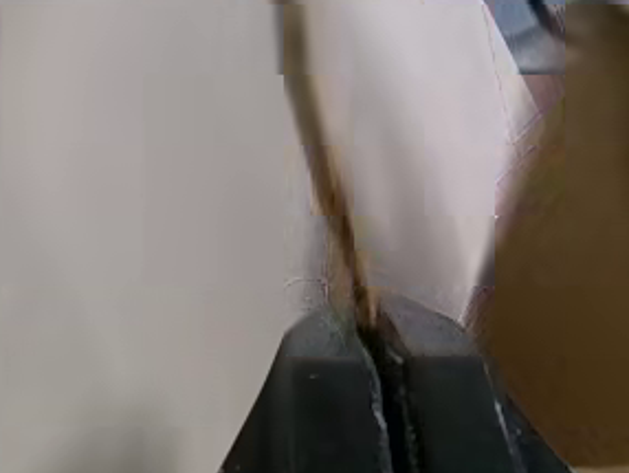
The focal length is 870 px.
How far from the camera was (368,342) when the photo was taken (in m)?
0.078

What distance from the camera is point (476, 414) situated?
0.226 ft

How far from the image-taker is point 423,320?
0.082 m

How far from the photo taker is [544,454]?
0.070 m

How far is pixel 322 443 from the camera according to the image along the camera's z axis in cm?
6.5

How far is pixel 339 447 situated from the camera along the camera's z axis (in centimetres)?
6.5
